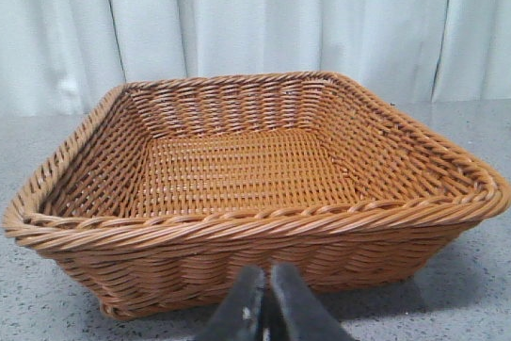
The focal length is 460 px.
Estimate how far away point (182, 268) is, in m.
0.223
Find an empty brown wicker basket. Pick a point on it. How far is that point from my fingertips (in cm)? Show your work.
Where the fingertips would meet: at (262, 320), depth ≈ 11.6 cm
Empty brown wicker basket: at (246, 221), depth ≈ 19.9 cm
Forward = object depth - fingertip depth = 19.9 - 11.6 = 8.3 cm
Right of the fingertips ≈ -0.7 cm
Down from the fingertips ≈ -1.9 cm
Straight-line distance = √(forward² + right² + down²) = √(8.3² + (-0.7)² + (-1.9)²) = 8.5 cm
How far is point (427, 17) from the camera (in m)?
0.614
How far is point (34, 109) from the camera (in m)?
0.642
